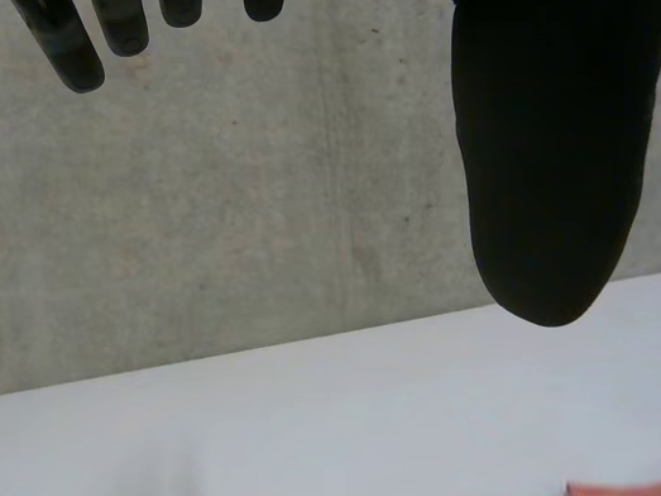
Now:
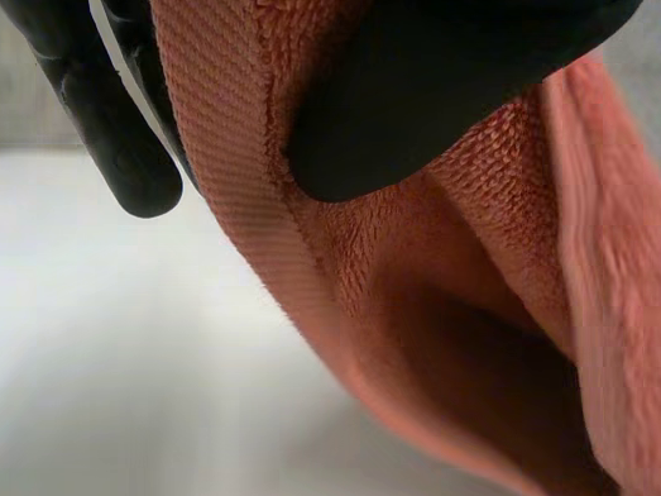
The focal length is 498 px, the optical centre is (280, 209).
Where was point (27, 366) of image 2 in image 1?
out of view
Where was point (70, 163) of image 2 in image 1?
[30, 402]
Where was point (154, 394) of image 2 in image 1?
out of view
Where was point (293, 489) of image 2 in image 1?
out of view
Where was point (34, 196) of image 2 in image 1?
out of view
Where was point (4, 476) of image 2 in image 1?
out of view
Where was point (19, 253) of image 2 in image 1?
out of view
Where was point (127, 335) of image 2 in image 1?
out of view
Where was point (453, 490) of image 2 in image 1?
out of view
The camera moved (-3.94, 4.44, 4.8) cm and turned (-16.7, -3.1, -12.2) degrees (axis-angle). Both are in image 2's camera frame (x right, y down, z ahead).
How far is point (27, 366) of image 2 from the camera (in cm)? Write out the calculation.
In image 1: out of view, so can't triangulate
Depth by eye ≈ 29.2 cm
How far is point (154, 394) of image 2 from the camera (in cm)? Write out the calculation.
In image 1: out of view, so can't triangulate
Depth by eye ≈ 27.8 cm
